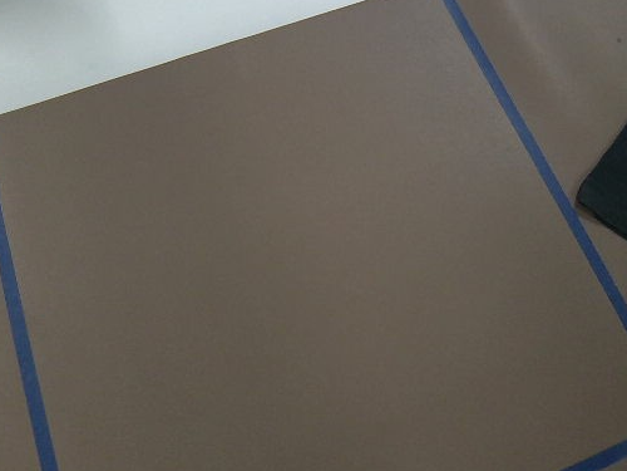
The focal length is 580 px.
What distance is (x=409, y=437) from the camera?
0.392 metres

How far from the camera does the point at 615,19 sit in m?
0.491

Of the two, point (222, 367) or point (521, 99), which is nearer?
point (222, 367)

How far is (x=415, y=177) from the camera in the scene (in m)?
0.450

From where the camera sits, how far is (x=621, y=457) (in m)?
0.383

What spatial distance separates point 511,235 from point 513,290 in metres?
0.043

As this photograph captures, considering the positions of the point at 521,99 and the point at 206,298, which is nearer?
the point at 206,298

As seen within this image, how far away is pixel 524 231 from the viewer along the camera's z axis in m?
0.434

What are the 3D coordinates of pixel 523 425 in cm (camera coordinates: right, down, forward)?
(14.2, 12.8, 39.2)

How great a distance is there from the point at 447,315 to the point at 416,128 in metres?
0.152

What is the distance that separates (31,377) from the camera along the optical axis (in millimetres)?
412

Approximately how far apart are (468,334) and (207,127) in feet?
0.839

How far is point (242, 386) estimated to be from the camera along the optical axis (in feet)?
1.331

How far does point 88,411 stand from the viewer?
40.4cm

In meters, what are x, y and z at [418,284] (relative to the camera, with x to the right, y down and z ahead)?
(0.077, 0.036, 0.424)

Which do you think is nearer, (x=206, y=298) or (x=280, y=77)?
(x=206, y=298)

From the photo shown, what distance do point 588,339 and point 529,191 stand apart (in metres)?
0.118

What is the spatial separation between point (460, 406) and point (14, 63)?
0.546 metres

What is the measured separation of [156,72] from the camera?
0.484 metres

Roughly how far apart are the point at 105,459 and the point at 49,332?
0.096 m

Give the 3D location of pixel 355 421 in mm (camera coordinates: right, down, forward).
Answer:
(28, 125, 396)
